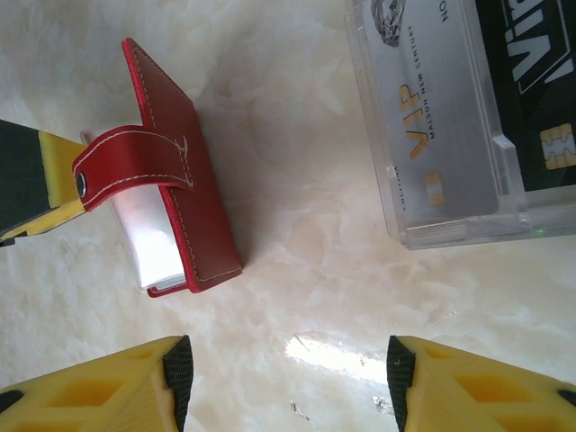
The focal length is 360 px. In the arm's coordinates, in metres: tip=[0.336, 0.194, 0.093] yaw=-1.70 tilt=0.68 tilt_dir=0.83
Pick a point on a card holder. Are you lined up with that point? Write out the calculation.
Card holder: at (197, 197)
Going straight down, the gripper lands at: (389, 284)
Error right in the picture: about -0.079 m
Error up in the picture: about 0.039 m
Picture right, in the arm's axes = (cos(yaw), sin(yaw)) = (cos(-1.70), sin(-1.70)) = (-0.129, -0.992)
Picture up, in the arm's axes = (-sin(yaw), cos(yaw)) = (0.992, -0.129)
Move = error right * picture right + error up * picture up = -0.079 * (-0.129, -0.992) + 0.039 * (0.992, -0.129) = (0.049, 0.073) m
Goal = tip + move = (0.336, 0.194) + (0.049, 0.073) = (0.385, 0.267) m
Length of the move = sqrt(0.049^2 + 0.073^2) = 0.088 m
Lined up (within 0.02 m)? 0.088 >= 0.02, so no
